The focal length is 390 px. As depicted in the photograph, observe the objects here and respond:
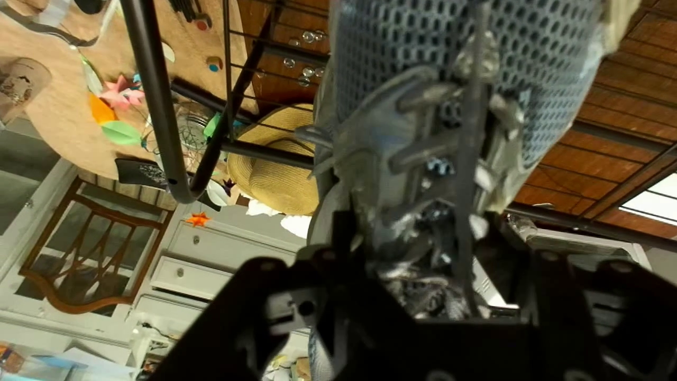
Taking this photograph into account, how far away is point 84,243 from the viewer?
5.654ft

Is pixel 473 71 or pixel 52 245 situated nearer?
pixel 473 71

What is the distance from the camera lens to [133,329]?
167.2 centimetres

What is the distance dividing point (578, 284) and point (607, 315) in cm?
2.3

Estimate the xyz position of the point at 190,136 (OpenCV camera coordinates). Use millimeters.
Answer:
(-309, -115, 799)

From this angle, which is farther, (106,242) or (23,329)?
(106,242)

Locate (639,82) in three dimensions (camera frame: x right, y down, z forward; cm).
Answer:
(40.6, -14.9, 52.8)

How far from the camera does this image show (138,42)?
0.190m

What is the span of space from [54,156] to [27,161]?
0.127 m

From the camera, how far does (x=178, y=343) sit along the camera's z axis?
8.6 centimetres

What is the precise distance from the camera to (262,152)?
386 mm

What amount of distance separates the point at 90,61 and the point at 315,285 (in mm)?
802

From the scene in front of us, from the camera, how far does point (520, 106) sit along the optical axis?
0.431 feet

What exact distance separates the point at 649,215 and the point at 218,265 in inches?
64.65

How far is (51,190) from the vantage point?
179.4cm

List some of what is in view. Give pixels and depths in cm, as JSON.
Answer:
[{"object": "straw hat", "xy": [280, 179], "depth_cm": 78.7}]

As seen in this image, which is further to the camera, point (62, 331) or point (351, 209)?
point (62, 331)

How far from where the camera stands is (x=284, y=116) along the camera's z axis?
0.721m
